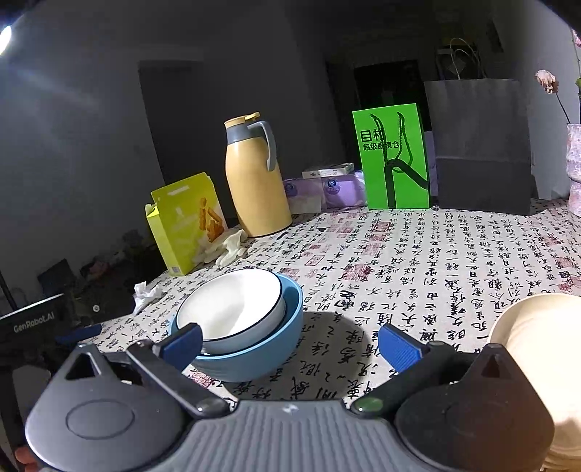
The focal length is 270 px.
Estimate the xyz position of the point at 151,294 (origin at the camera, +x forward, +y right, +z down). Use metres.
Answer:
(0.512, -0.292, 0.067)

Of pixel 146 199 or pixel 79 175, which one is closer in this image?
pixel 79 175

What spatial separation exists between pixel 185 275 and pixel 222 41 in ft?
11.58

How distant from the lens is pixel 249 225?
0.72 meters

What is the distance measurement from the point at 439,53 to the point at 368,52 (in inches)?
68.49

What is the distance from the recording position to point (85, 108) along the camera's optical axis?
5.626 feet

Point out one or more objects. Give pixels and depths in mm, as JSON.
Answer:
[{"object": "black paper bag", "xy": [479, 145], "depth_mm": 495}, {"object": "ribbed blue bowl", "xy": [254, 349], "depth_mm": 227}, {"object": "white ceramic bowl", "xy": [232, 309], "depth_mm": 336}, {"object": "bright green box", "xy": [392, 156], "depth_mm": 643}]

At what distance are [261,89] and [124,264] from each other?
2.47 metres

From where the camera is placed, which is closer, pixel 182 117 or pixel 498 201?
pixel 498 201

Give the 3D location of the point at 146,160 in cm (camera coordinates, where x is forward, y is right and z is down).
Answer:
(248.3, -156.5, -110.5)

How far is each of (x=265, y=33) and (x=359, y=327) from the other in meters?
3.46

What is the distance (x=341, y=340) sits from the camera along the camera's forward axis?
12.39 inches

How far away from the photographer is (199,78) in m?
2.87

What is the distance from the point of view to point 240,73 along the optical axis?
271.1 centimetres

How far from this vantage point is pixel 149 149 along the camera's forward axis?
248.8cm

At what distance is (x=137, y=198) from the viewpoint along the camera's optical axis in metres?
2.44

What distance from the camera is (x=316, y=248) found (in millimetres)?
575
